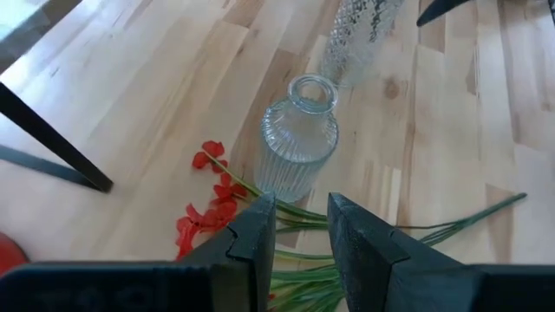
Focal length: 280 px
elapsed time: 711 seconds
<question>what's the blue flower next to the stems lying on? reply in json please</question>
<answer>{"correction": "the flowers are red, not blue", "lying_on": "a wooden surface"}</answer>
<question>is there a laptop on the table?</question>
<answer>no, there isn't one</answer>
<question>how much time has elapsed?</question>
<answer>711 seconds</answer>
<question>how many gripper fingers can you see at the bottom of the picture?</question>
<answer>there are two gripper fingers.</answer>
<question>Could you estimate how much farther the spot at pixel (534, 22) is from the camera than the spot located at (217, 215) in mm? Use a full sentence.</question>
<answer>The offset in depth of the spot at pixel (534, 22) relative to the spot located at (217, 215) is 200 mm.</answer>
